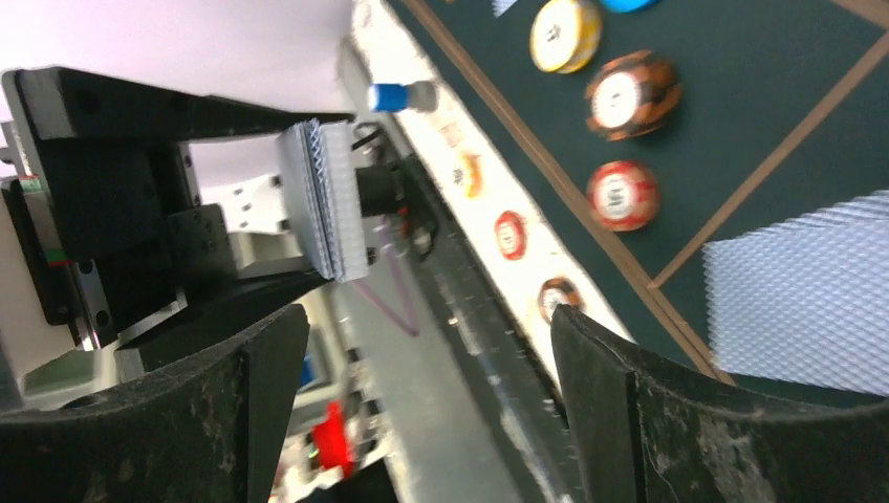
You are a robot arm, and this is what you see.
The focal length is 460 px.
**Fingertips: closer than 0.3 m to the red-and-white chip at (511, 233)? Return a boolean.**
True

